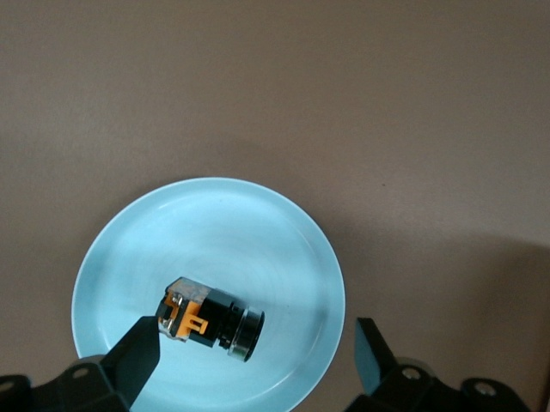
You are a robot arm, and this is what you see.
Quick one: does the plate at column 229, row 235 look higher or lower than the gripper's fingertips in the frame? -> The plate at column 229, row 235 is higher in the frame.
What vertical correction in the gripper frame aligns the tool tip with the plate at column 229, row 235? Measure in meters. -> Go 0.036 m up.
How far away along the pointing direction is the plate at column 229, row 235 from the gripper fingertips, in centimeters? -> 8.2 cm ahead.
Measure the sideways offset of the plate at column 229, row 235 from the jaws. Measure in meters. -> Around 0.025 m left.
